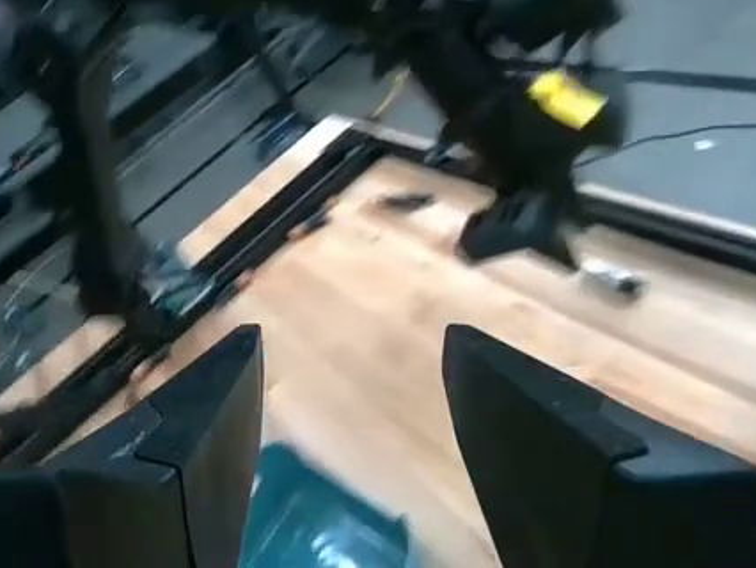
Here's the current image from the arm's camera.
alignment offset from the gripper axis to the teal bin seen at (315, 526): left: 7 mm, down: 299 mm
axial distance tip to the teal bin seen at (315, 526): 243 mm
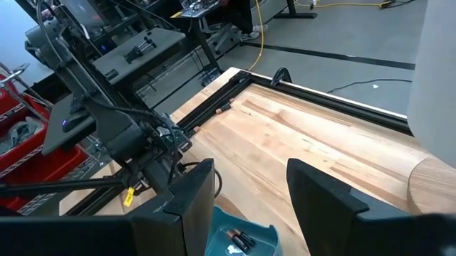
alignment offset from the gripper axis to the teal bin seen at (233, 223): left: 11 mm, down: 264 mm
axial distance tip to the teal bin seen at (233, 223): 246 mm
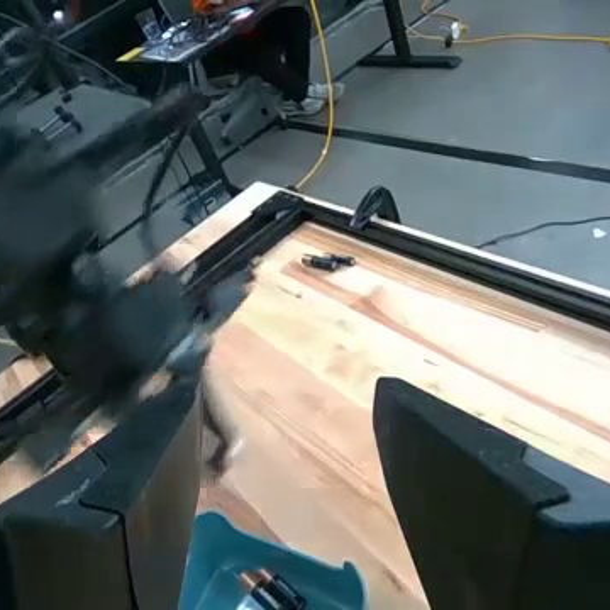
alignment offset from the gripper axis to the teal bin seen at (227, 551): left: 26 mm, down: 291 mm
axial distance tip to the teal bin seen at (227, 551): 254 mm
